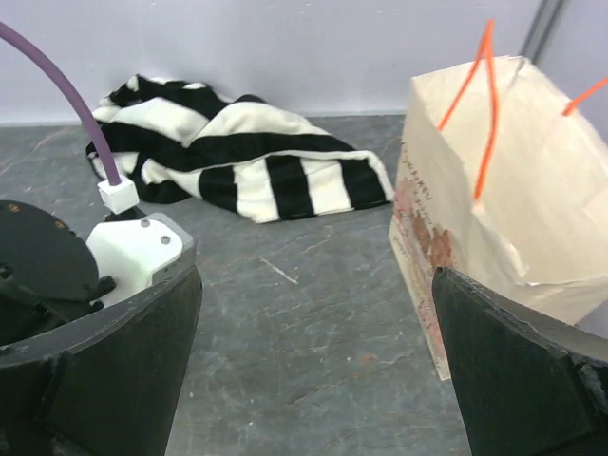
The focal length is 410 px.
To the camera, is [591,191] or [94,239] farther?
[591,191]

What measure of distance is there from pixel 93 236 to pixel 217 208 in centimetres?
38.5

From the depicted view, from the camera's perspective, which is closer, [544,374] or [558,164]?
[544,374]

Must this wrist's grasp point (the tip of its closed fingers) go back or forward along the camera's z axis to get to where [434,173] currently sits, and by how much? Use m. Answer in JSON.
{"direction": "forward", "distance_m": 0.209}

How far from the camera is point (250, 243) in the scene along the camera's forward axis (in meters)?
0.60

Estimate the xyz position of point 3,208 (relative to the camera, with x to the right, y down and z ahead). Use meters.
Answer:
(-0.135, -0.009, 0.189)

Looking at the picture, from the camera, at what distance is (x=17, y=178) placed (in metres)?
0.70

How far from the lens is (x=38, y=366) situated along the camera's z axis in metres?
0.07

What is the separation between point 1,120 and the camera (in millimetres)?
788

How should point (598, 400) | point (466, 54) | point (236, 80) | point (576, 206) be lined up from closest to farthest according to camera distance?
1. point (598, 400)
2. point (576, 206)
3. point (466, 54)
4. point (236, 80)

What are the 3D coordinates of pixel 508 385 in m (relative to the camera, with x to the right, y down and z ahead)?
(0.045, 0.035, 0.088)

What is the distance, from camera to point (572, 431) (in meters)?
0.07

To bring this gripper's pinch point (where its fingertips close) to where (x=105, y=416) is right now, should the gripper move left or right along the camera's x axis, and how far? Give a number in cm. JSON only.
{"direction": "left", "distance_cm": 4.5}

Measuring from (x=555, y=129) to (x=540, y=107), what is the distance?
0.03 meters

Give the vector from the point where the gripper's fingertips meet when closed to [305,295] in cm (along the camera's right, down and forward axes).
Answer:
(-0.2, 7.3, 39.7)

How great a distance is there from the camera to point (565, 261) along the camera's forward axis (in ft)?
1.13

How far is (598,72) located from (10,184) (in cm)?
89.0

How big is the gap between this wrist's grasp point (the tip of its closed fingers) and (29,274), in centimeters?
12.0

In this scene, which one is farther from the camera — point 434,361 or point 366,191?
point 366,191

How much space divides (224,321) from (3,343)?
1.202ft

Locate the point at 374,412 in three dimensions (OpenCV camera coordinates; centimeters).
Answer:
(8.1, 20.9, 45.9)

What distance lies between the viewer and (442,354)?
0.45 metres

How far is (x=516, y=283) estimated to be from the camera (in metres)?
0.27

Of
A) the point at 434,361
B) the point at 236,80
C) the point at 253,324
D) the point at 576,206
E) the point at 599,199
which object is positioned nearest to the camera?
the point at 599,199

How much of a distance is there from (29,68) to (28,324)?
0.71m

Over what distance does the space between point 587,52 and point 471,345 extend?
1.927ft

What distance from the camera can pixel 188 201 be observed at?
2.130 feet
